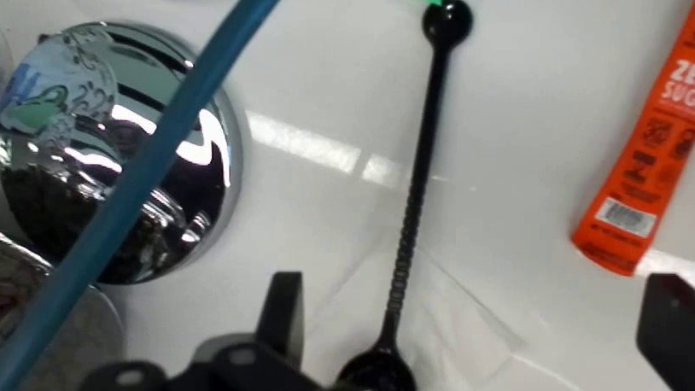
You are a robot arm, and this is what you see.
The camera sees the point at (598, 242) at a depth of 26.6 centimeters.
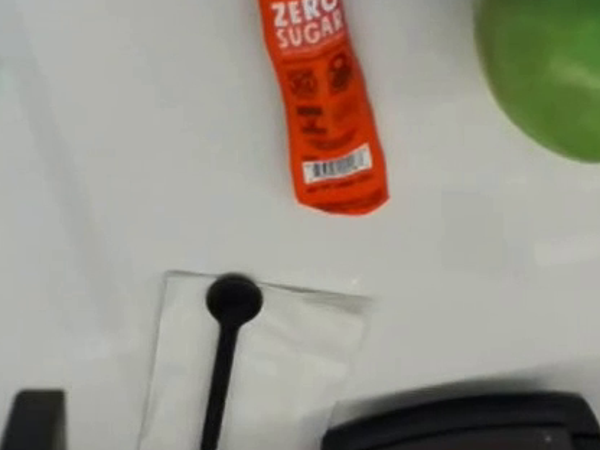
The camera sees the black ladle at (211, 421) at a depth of 44.2 centimeters.
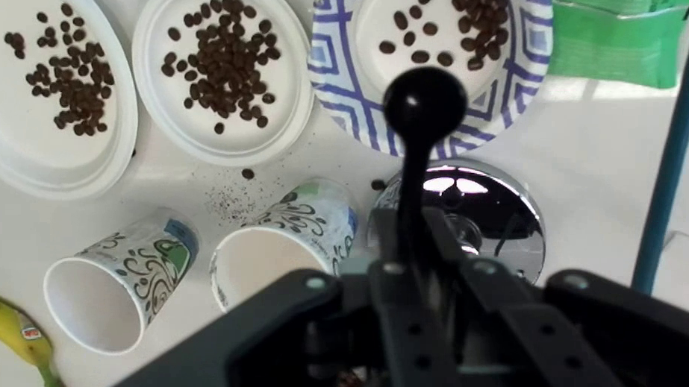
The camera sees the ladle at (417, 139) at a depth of 14.8 centimeters.
